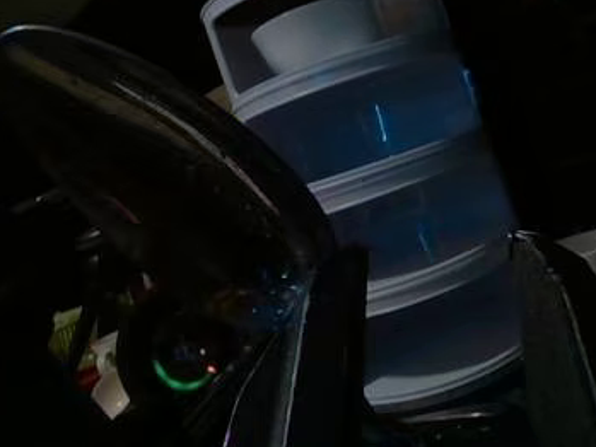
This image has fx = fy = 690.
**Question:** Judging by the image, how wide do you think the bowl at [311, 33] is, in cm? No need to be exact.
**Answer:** 5

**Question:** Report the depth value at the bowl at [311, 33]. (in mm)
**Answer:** 581

